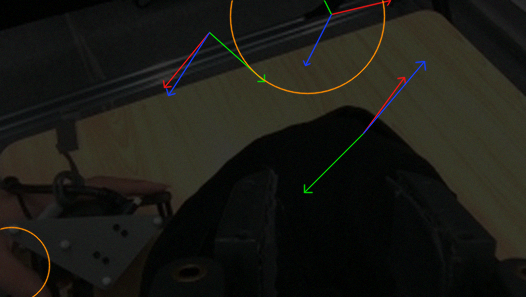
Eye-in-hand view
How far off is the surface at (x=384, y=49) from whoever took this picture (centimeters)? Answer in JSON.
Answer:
{"value_cm": 56}
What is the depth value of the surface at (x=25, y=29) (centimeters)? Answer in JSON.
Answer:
{"value_cm": 153}
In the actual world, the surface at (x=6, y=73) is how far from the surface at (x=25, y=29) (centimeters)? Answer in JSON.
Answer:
{"value_cm": 21}
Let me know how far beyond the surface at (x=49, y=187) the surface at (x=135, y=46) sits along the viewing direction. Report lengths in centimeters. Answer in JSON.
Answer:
{"value_cm": 117}
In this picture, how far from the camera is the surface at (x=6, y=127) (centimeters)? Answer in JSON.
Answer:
{"value_cm": 128}
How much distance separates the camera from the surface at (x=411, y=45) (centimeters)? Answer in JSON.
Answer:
{"value_cm": 57}
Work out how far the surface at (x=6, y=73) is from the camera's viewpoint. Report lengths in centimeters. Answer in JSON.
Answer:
{"value_cm": 141}
